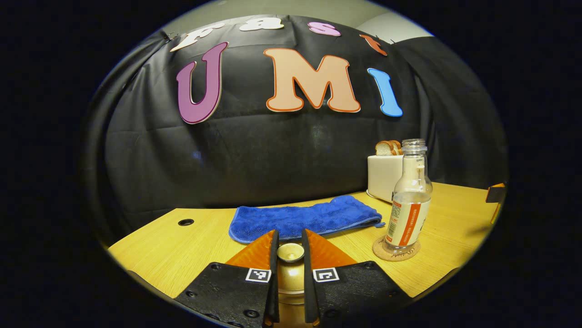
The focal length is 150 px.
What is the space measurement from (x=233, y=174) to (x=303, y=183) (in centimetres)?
23.6

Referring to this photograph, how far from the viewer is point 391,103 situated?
45.9cm

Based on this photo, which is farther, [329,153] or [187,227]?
[329,153]

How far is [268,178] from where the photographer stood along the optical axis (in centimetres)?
46.1

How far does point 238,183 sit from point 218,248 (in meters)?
0.267

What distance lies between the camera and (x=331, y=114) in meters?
0.435

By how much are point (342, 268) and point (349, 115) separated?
1.639ft

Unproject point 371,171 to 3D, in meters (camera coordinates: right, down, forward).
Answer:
(0.277, 0.019, 0.444)

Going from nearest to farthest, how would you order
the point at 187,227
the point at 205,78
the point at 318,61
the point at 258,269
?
1. the point at 258,269
2. the point at 187,227
3. the point at 205,78
4. the point at 318,61

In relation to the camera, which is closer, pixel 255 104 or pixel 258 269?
pixel 258 269

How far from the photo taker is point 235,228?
26.4 centimetres

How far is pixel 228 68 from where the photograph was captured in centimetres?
35.5

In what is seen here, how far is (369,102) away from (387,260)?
1.851ft

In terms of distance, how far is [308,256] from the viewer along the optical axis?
0.301ft

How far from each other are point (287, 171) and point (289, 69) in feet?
1.267

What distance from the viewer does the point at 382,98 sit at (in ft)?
1.485

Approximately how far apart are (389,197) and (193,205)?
0.670 meters

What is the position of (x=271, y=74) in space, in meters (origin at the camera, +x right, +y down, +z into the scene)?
(-0.063, -0.343, 0.383)

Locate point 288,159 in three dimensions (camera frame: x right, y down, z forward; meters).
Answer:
(-0.007, -0.026, 0.452)

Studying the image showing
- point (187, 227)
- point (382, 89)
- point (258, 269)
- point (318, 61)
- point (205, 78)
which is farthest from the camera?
point (382, 89)

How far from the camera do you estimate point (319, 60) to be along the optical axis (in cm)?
39.1

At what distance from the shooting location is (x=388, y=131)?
473 mm

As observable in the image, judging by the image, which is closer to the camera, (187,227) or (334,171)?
(187,227)
